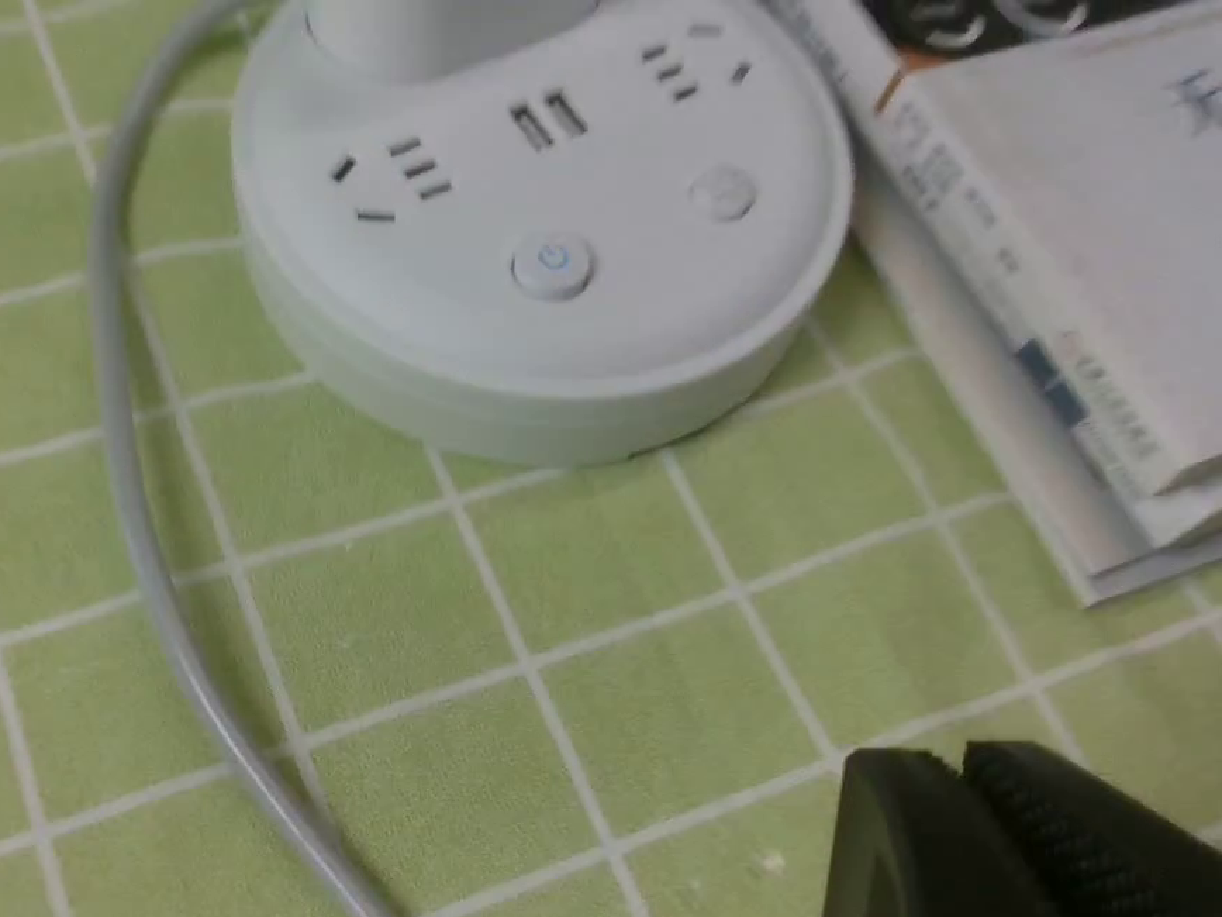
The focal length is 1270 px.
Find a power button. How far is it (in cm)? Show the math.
Position in the image: (552, 265)
Opposite edges: (510, 268), (593, 268)
Apparent size = 593 - 510 = 83 px
True size ≈ 1.7 cm
Distance = focal length × true size / apparent size = 1270 × 1.7 / 83 = 26.0 cm
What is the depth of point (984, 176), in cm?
27.7
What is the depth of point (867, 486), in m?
0.28
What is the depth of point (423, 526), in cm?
27.3
